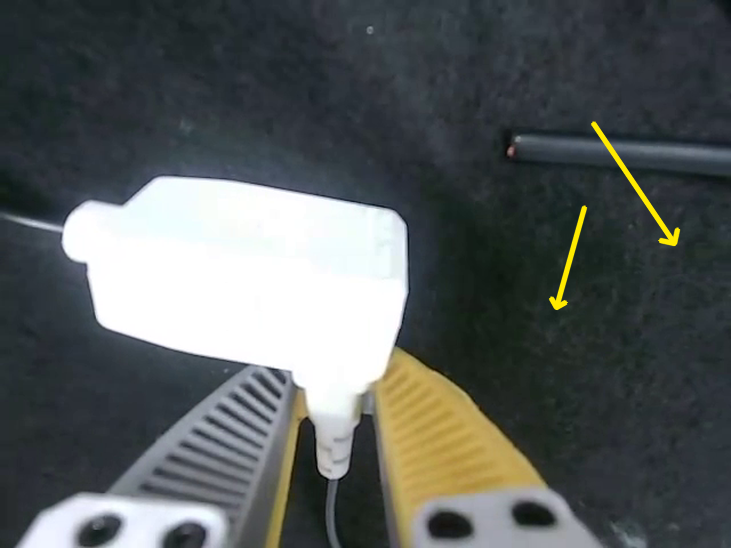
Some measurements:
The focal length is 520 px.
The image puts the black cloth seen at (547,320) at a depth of 10.3 cm.
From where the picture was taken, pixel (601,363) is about 10.6 cm away.
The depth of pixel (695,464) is 11.5 cm.
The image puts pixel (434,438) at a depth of 9.3 cm.
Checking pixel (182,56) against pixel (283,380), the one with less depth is pixel (182,56).
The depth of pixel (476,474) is 8.5 cm.
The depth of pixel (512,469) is 8.5 cm.
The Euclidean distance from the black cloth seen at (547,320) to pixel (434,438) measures 3.3 cm.
